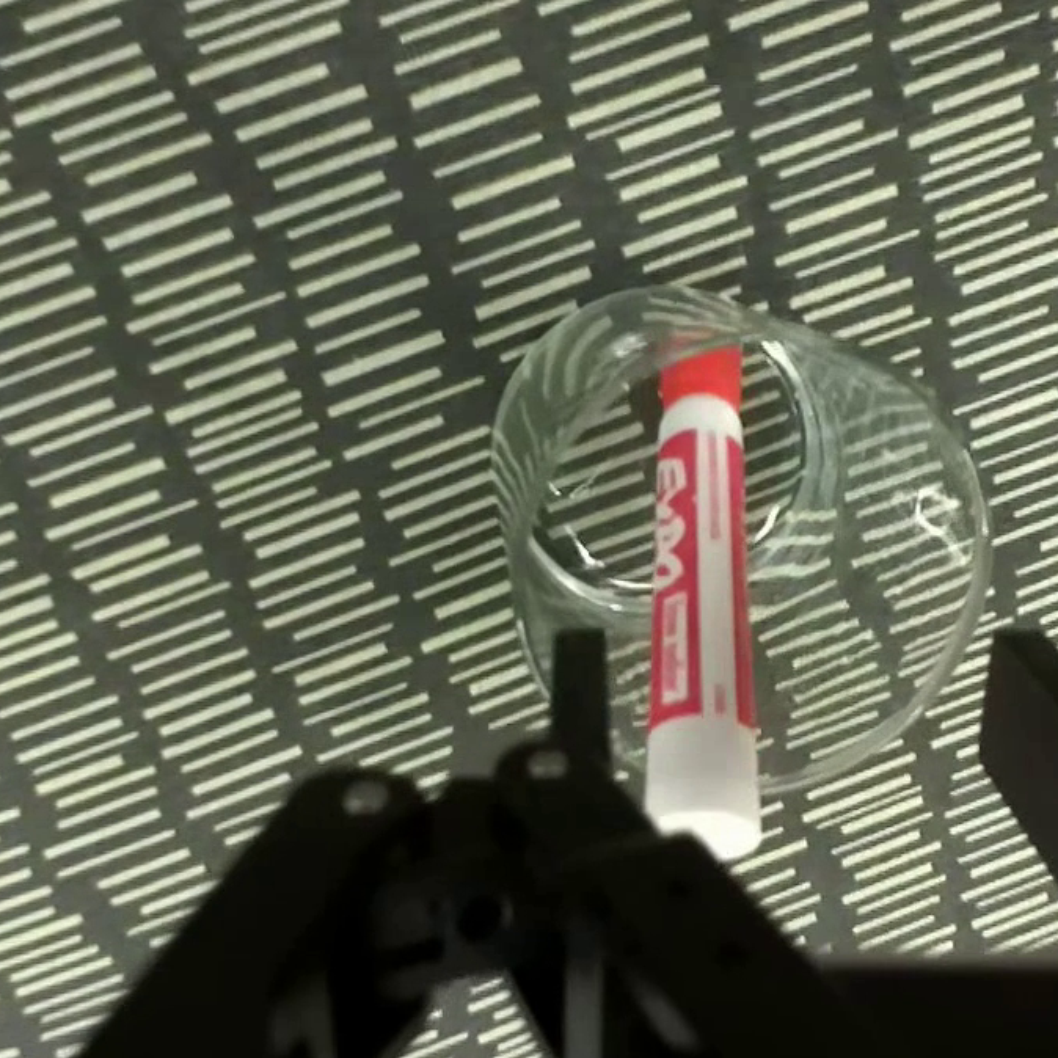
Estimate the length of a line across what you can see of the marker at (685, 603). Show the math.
Real size ~ 1.7 cm
Edges: (652, 605), (748, 601)
Apparent size = sqrt((748 - 652)**2 + (605 - 601)**2) = 96 px
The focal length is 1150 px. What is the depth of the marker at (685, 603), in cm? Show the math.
Distance = focal length * real size / apparent size = 1150 * 1.7 / 96 = 20.4 cm
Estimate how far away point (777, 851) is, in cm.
31.4
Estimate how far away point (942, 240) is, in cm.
26.4
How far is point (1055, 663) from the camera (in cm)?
15.0
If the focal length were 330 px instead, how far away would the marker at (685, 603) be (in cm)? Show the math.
Distance = focal length * real size / apparent size = 330 * 1.7 / 96 = 5.8 cm
